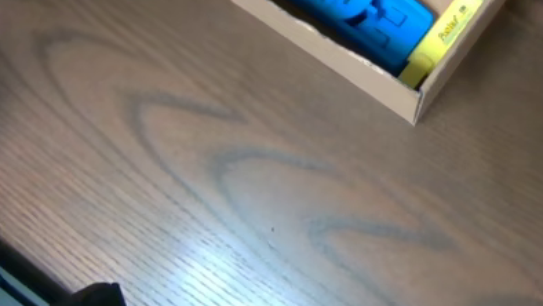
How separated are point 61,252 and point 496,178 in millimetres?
366

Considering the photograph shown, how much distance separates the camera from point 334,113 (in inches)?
14.25

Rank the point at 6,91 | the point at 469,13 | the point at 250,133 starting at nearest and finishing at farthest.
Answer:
the point at 469,13, the point at 250,133, the point at 6,91

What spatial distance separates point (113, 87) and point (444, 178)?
0.966 ft

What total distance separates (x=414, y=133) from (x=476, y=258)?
0.107m

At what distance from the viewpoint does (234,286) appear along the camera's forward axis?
1.197ft

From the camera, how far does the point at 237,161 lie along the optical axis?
0.378m

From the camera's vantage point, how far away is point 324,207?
0.354 metres

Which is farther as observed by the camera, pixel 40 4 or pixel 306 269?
pixel 40 4

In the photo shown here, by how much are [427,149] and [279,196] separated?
0.125 m

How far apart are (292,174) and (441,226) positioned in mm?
124

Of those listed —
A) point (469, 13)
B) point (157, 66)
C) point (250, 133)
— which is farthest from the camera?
point (157, 66)

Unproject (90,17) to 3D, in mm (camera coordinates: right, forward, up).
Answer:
(-163, 432, 124)

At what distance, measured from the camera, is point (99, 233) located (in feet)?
1.316

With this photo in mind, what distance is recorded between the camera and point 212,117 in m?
0.388

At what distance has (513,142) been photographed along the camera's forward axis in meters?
0.323

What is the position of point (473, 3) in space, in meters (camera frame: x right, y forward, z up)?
(0.156, 0.327, 0.116)

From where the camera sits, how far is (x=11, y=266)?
15.88 inches

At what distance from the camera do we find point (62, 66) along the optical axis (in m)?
0.432

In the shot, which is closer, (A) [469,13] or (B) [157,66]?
(A) [469,13]

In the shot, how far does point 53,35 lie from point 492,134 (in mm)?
398

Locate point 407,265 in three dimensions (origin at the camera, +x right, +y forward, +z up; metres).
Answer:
(0.104, 0.332, -0.086)

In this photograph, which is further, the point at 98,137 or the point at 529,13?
the point at 98,137
